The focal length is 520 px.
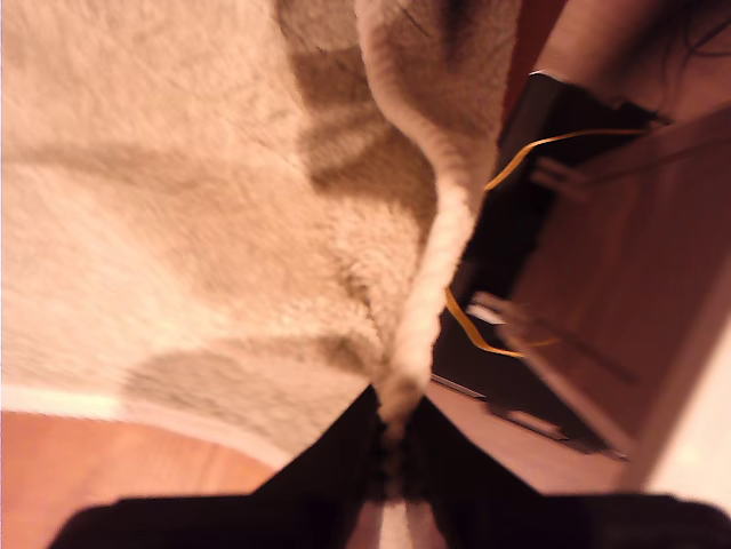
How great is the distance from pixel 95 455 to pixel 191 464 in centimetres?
4.0

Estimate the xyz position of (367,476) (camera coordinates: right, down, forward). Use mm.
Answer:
(-2, 35, 94)

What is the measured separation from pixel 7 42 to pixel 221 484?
0.594 ft

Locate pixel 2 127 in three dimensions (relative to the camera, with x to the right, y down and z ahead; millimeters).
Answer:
(-128, -54, 176)

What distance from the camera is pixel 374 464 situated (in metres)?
0.101

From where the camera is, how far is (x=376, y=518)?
106 millimetres

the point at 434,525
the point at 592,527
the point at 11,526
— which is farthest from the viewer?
the point at 11,526

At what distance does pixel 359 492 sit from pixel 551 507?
0.039 m

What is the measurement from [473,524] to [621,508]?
0.053ft

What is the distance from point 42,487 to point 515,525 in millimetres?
234

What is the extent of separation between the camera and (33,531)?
8.65 inches

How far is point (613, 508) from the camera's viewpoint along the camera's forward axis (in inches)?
2.17

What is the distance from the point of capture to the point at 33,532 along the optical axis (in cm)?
22.0

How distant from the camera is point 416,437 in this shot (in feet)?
0.324

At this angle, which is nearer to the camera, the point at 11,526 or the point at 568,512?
the point at 568,512

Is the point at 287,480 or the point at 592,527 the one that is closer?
the point at 592,527

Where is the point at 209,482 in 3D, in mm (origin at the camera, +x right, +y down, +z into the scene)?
(-71, 83, 219)

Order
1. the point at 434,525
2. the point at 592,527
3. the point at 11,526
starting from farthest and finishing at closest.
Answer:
1. the point at 11,526
2. the point at 434,525
3. the point at 592,527

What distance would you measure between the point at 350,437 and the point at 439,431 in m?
0.017

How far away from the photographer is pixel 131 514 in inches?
2.22

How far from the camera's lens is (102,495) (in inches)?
8.63

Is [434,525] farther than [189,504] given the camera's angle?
Yes

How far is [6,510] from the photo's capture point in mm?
218
